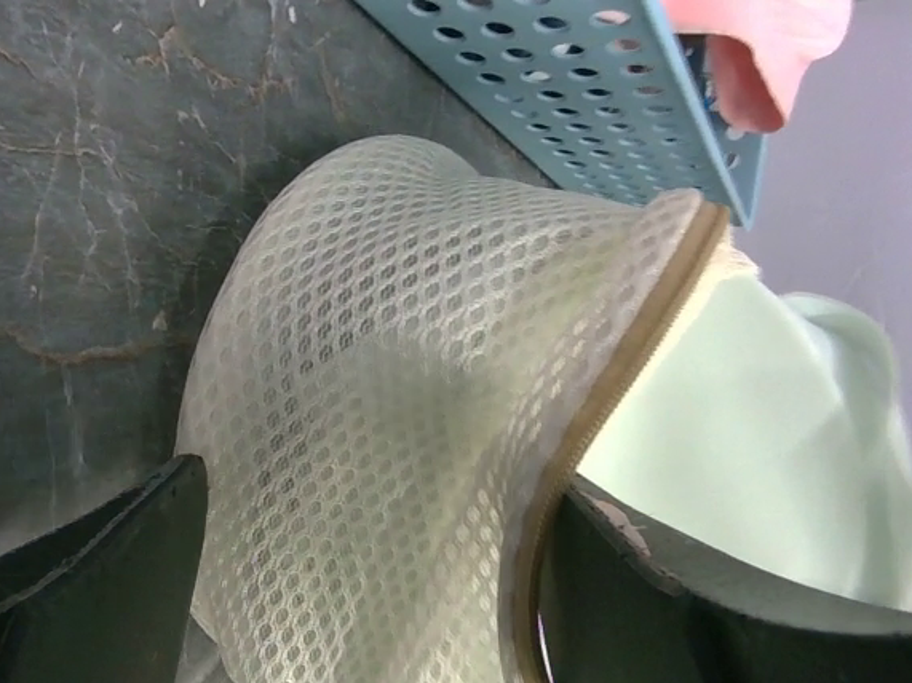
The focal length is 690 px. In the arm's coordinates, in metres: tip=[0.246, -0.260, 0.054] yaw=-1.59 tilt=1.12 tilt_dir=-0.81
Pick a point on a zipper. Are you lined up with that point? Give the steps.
Zipper: pixel (676, 286)
Where the gripper would land if lowered vertically: (361, 471)
Error right in the picture: about 0.022 m
Error up in the picture: about 0.039 m
Picture right, in the arm's axes = (cos(yaw), sin(yaw)) = (cos(-1.59), sin(-1.59)) = (-0.019, -1.000)
Picture up, in the arm's axes = (-sin(yaw), cos(yaw)) = (1.000, -0.019)
Move = error right * picture right + error up * picture up = 0.022 * (-0.019, -1.000) + 0.039 * (1.000, -0.019) = (0.039, -0.023) m
Goal = tip + move = (0.246, -0.260) + (0.039, -0.023) = (0.285, -0.283) m
Length of the move = sqrt(0.039^2 + (-0.023)^2) = 0.045 m
Lined up (within 0.02 m)? 0.045 >= 0.02, so no
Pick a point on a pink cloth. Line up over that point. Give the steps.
Pink cloth: pixel (770, 35)
Where the gripper would land if lowered vertically: (361, 471)
Error right in the picture: about 0.219 m
Error up in the picture: about 0.130 m
Picture right, in the arm's axes = (cos(yaw), sin(yaw)) = (cos(-1.59), sin(-1.59)) = (-0.019, -1.000)
Picture up, in the arm's axes = (-sin(yaw), cos(yaw)) = (1.000, -0.019)
Move = error right * picture right + error up * picture up = 0.219 * (-0.019, -1.000) + 0.130 * (1.000, -0.019) = (0.126, -0.221) m
Goal = tip + move = (0.246, -0.260) + (0.126, -0.221) = (0.372, -0.481) m
Length of the move = sqrt(0.126^2 + (-0.221)^2) = 0.254 m
Lined up to begin with (within 0.02 m)? 0.254 >= 0.02, so no
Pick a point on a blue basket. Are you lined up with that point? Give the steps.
Blue basket: pixel (577, 72)
Where the gripper would land if lowered vertically: (361, 471)
Error right in the picture: about 0.104 m
Error up in the picture: about 0.099 m
Picture right, in the arm's axes = (cos(yaw), sin(yaw)) = (cos(-1.59), sin(-1.59)) = (-0.019, -1.000)
Picture up, in the arm's axes = (-sin(yaw), cos(yaw)) = (1.000, -0.019)
Move = error right * picture right + error up * picture up = 0.104 * (-0.019, -1.000) + 0.099 * (1.000, -0.019) = (0.097, -0.106) m
Goal = tip + move = (0.246, -0.260) + (0.097, -0.106) = (0.343, -0.366) m
Length of the move = sqrt(0.097^2 + (-0.106)^2) = 0.144 m
Lined up (within 0.02 m)? 0.144 >= 0.02, so no
